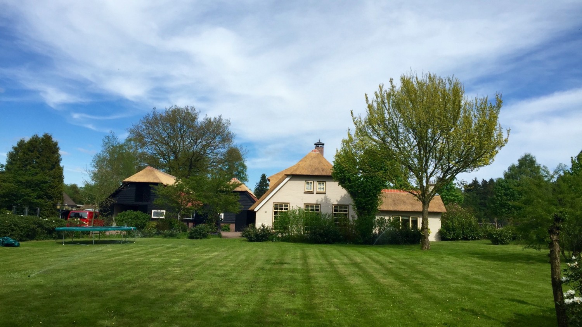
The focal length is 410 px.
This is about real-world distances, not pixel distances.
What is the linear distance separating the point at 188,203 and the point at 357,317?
2725 centimetres

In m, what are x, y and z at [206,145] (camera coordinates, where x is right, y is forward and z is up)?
(-11.51, 56.31, 2.53)

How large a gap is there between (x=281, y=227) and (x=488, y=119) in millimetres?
16631

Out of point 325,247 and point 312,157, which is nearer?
point 325,247

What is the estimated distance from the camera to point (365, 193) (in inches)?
1341

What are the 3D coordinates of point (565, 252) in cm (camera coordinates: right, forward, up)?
(1478, 2216, -478)

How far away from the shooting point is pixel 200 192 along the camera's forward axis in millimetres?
34031

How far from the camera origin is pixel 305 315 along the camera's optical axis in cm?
935

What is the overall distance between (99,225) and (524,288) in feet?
107

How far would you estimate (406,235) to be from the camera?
30625 mm

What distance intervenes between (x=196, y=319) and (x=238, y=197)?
89.3 ft

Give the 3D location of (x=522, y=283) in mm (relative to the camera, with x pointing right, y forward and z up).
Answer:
(7533, 13352, -3915)

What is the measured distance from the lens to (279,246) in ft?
85.4

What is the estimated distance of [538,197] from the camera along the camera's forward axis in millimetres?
18844

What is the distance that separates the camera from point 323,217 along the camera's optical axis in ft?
106

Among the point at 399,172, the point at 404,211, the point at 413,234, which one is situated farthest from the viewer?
the point at 404,211

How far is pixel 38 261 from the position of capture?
15930mm

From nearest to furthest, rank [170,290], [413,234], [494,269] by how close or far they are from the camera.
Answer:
[170,290] < [494,269] < [413,234]

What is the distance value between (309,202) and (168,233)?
1221cm

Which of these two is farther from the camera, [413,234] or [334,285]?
[413,234]

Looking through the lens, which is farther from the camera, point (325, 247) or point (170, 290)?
point (325, 247)

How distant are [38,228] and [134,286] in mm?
18908

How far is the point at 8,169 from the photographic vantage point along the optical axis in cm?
3722
